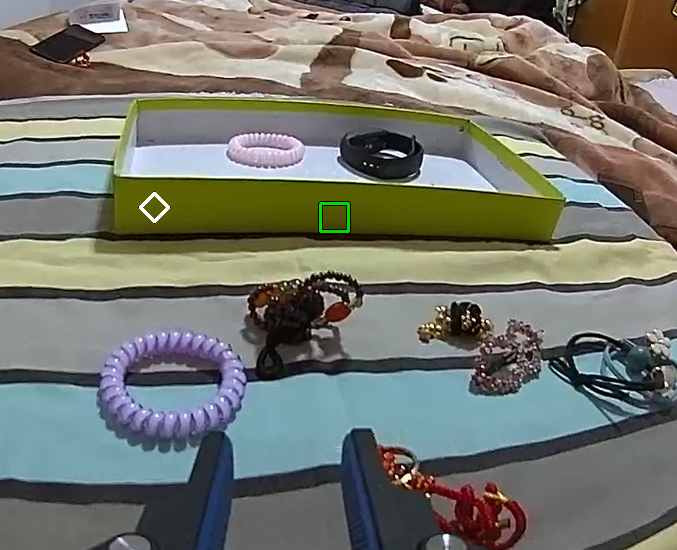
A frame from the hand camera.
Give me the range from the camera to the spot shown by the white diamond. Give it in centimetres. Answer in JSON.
{"answer_cm": 26.2}

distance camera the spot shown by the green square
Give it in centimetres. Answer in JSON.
{"answer_cm": 29.3}

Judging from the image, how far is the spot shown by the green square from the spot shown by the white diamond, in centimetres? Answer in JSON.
{"answer_cm": 9.7}

